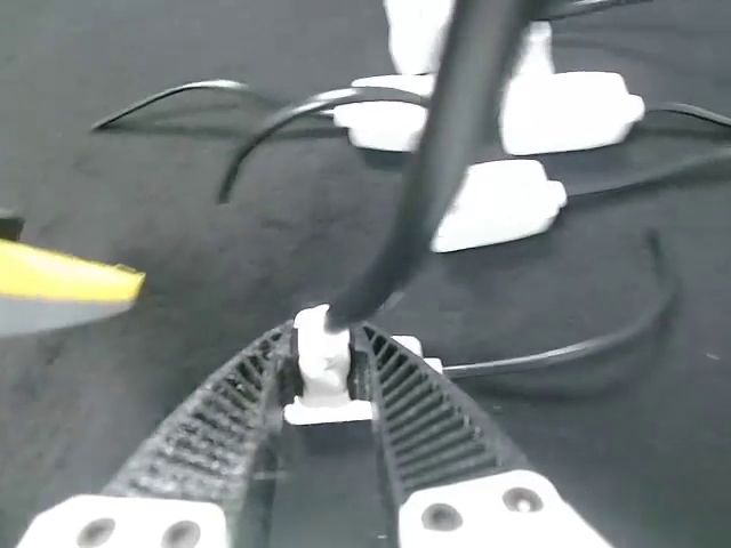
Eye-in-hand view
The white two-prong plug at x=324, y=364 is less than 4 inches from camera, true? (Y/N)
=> N
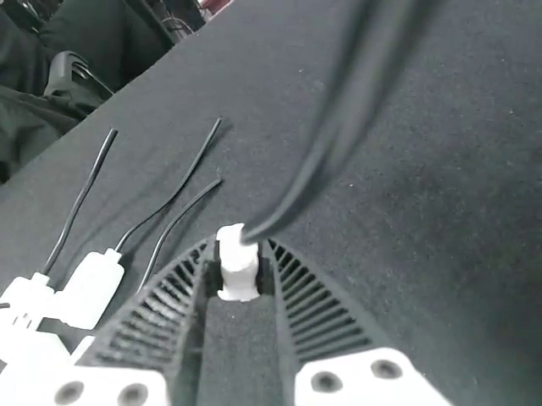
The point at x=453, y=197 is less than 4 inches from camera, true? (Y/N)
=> N
